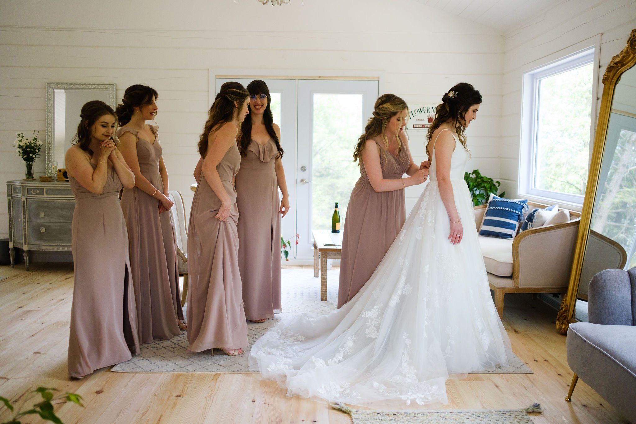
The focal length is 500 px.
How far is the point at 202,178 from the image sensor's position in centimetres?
308

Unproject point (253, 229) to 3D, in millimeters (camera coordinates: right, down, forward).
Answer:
(-474, 125, 3621)

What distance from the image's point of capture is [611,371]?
6.83 feet

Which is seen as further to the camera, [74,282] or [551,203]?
[551,203]

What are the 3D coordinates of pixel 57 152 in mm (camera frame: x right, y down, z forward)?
(-2953, -673, 5621)

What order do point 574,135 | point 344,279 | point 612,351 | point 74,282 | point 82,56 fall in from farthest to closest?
point 82,56
point 574,135
point 344,279
point 74,282
point 612,351

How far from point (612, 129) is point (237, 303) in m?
2.72

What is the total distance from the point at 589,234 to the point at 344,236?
1714 mm

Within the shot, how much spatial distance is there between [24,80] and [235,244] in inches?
160

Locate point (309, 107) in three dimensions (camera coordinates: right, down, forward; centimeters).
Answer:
(-10, -119, 564)

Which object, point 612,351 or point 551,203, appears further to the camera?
point 551,203

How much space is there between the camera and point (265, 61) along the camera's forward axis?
556cm

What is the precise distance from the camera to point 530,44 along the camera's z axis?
4.96 meters

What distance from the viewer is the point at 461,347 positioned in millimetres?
2801

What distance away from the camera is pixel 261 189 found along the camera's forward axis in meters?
3.63

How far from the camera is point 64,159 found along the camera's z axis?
18.6ft

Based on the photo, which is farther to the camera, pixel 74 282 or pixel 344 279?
pixel 344 279

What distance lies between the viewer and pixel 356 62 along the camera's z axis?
5.59 m

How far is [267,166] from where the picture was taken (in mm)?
3652

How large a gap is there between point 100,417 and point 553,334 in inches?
119

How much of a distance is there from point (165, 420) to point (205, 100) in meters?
4.03

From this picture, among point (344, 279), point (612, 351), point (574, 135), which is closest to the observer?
point (612, 351)

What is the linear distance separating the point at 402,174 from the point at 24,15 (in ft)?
15.8
